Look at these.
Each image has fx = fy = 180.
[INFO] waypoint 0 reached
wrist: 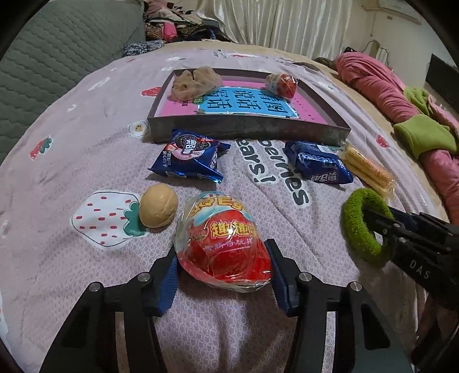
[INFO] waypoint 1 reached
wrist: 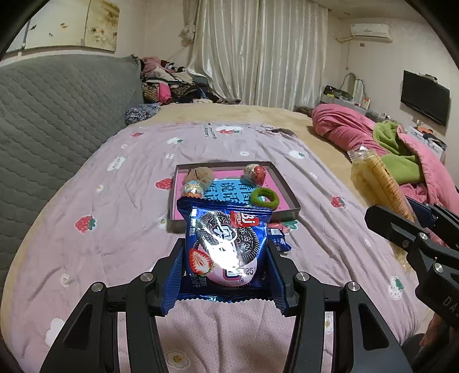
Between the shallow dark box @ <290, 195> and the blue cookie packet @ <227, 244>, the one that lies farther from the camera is the shallow dark box.
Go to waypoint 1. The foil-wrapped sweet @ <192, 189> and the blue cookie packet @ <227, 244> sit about 316 mm from each other.
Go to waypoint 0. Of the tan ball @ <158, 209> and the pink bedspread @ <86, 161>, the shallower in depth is the tan ball.
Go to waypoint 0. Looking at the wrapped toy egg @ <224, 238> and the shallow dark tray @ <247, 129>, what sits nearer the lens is the wrapped toy egg.
